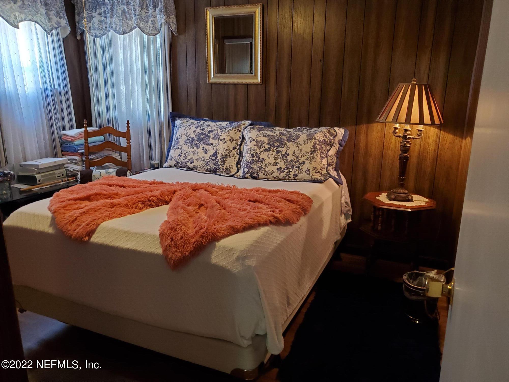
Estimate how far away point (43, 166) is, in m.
3.13
